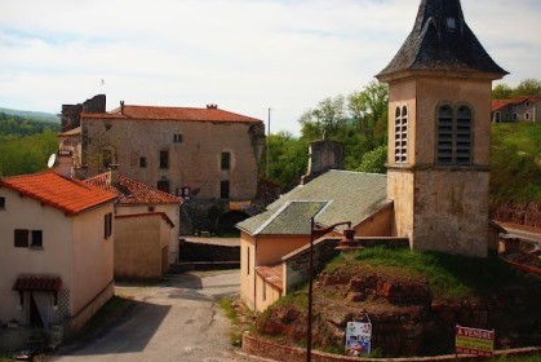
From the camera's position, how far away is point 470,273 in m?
22.8

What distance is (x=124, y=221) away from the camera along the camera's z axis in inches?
1459

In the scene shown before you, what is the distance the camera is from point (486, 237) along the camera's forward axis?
2401cm

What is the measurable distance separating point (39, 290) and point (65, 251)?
1637mm

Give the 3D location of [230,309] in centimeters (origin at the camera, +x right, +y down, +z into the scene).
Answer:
(-180, 575, 2996)

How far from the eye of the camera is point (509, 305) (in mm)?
22098

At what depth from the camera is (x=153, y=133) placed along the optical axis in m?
55.5

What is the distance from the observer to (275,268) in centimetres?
2717

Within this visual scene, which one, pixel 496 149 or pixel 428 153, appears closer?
pixel 428 153

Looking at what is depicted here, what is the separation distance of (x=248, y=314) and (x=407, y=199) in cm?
923

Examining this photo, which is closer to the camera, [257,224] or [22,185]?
[22,185]

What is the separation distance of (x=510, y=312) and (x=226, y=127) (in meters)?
38.1

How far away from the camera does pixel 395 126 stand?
25.0 meters

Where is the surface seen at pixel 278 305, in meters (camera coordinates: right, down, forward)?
(0.26, 4.17, 22.46)

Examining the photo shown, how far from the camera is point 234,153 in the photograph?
188 ft

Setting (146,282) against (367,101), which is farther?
(367,101)

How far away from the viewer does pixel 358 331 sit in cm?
2036

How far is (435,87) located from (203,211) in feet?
117

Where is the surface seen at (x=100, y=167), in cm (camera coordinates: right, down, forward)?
(-1400, -112, 5436)

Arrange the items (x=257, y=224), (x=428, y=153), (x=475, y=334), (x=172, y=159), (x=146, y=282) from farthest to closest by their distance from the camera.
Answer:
(x=172, y=159)
(x=146, y=282)
(x=257, y=224)
(x=428, y=153)
(x=475, y=334)

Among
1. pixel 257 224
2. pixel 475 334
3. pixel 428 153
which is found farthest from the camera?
pixel 257 224

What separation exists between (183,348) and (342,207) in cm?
874

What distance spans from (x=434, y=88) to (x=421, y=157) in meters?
2.49
